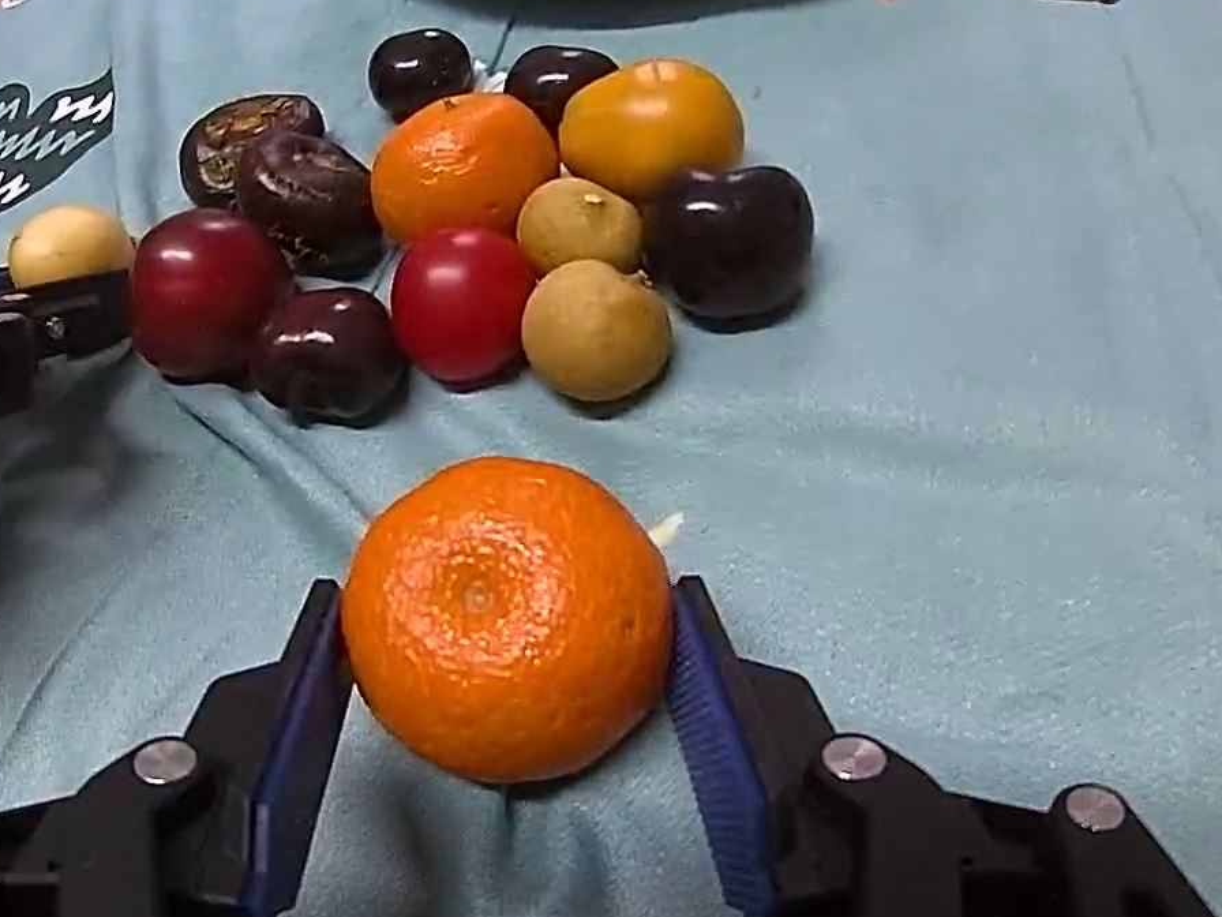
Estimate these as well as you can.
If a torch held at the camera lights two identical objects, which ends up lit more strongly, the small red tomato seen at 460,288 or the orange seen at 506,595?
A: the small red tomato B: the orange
B
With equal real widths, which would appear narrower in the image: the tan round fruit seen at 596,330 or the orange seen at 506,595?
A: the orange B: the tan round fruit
B
